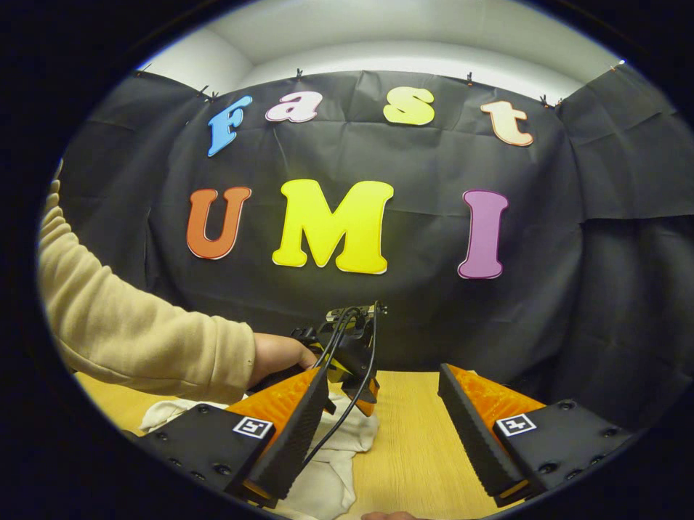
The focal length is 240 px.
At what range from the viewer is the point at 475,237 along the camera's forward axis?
62.3cm

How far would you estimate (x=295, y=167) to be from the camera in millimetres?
751

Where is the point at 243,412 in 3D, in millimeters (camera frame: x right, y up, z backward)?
(-56, -83, -82)

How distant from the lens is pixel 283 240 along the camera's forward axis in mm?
730

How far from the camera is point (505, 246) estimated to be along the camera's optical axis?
0.607 m

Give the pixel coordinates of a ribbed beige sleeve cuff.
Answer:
(136, 332)

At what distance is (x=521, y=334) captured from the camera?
590mm

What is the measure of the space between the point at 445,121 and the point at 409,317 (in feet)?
2.694

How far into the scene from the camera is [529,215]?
59.0 centimetres

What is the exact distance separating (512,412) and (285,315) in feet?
2.402

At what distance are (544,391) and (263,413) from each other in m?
1.044

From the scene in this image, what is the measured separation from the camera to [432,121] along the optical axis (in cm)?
69.4

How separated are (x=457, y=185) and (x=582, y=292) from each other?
63.1 cm

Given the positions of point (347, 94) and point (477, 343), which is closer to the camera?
point (477, 343)

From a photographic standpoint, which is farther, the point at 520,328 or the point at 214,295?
the point at 214,295

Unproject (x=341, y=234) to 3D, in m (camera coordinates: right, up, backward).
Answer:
(-0.019, 0.085, -0.702)

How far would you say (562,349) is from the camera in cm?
51.7

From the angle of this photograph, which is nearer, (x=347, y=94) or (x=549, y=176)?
(x=549, y=176)
